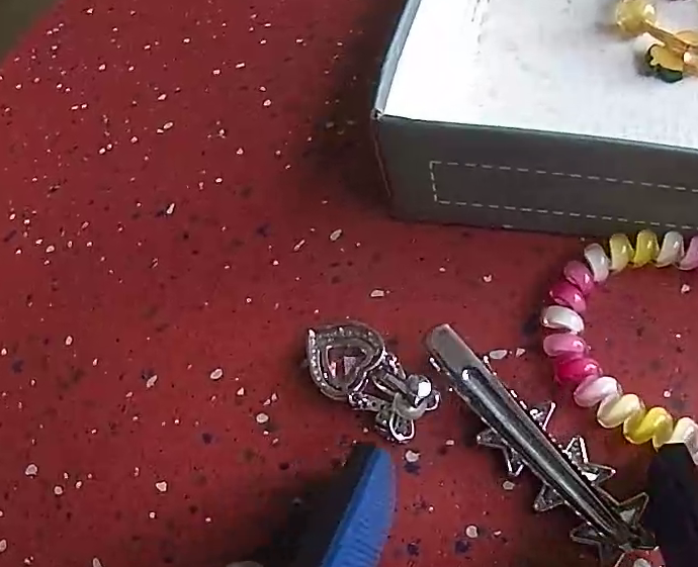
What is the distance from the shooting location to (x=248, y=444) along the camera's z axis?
14.0 centimetres

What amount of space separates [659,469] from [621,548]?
0.85 inches

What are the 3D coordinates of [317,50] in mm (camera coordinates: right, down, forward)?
(-15, -82, 213)

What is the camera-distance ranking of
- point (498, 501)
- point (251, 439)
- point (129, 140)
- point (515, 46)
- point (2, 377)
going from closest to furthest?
point (498, 501) < point (251, 439) < point (2, 377) < point (515, 46) < point (129, 140)

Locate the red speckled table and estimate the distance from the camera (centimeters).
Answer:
(109,212), 19.2 centimeters

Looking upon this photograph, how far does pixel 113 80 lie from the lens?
0.237m

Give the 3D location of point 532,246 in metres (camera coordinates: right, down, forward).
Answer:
(0.045, -0.009, 0.150)

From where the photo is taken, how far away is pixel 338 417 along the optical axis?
0.453 ft

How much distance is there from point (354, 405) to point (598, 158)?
2.94 inches

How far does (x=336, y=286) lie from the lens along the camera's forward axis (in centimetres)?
15.7

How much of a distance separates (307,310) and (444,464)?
0.052m

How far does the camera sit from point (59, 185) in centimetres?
20.9

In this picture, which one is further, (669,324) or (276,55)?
(276,55)

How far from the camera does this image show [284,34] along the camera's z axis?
0.732 feet

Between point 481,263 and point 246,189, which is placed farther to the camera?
point 246,189

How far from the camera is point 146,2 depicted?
0.887 ft

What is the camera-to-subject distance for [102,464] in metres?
0.146

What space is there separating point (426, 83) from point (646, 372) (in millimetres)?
98

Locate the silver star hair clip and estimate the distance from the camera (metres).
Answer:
[533,440], 0.119 metres
